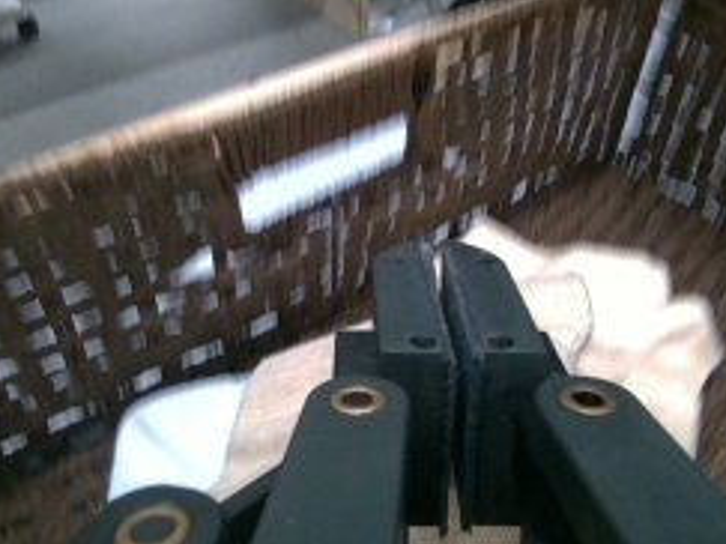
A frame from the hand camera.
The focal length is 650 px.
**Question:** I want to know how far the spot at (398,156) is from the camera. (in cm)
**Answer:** about 25.9 centimetres

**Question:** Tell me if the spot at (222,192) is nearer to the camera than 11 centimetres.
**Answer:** no

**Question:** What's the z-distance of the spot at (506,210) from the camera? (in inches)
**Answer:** about 12.8 inches

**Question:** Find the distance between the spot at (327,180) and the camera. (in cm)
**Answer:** about 24.5 centimetres

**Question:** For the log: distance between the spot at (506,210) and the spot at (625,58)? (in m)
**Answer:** about 0.093 metres

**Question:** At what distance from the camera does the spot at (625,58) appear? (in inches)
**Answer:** about 12.3 inches

